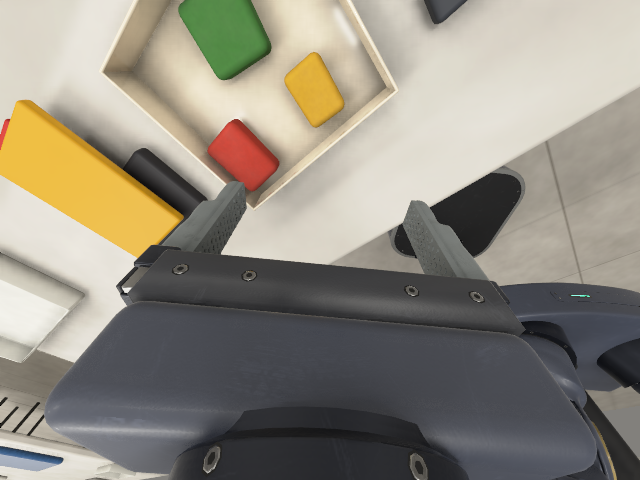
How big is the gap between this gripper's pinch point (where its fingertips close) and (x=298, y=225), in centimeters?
28.2

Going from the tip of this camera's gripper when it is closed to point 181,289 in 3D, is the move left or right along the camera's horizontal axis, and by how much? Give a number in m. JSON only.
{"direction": "left", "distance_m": 0.043}

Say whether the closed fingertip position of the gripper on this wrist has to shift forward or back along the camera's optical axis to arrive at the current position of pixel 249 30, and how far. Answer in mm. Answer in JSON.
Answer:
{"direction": "forward", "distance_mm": 85}

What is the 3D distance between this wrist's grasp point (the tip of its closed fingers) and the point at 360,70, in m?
0.231

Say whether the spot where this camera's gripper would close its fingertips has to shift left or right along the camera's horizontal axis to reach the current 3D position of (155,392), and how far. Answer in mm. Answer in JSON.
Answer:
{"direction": "left", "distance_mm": 36}

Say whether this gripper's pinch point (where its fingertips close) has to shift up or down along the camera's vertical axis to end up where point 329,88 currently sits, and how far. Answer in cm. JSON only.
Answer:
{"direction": "up", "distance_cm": 15.3}

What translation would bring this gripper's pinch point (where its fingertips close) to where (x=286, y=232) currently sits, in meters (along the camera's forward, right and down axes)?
(0.289, -0.069, 0.010)

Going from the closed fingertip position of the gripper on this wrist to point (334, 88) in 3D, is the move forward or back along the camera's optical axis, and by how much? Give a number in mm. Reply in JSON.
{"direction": "forward", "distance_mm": 115}

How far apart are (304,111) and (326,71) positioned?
0.159 ft

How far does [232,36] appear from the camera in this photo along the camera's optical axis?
25.0 centimetres

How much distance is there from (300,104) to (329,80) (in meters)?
0.043

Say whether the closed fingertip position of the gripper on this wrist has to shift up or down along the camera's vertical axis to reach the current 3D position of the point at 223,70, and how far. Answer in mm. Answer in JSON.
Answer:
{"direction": "up", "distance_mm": 169}

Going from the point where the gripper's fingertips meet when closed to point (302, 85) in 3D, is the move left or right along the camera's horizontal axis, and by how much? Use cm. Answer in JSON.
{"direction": "left", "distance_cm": 2.5}

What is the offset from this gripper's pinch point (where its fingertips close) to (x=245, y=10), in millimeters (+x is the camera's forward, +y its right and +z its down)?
(76, -80, -208)

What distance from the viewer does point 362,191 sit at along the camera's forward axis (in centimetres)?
39.4

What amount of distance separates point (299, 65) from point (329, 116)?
0.062 m

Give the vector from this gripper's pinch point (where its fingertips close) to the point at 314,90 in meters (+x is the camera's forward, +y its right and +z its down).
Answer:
(0.115, -0.011, -0.152)

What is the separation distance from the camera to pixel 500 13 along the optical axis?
0.853 ft

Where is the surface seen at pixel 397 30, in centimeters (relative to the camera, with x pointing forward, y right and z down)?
(27.1, 9.0, -24.2)

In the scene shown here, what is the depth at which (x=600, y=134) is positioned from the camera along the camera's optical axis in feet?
3.378
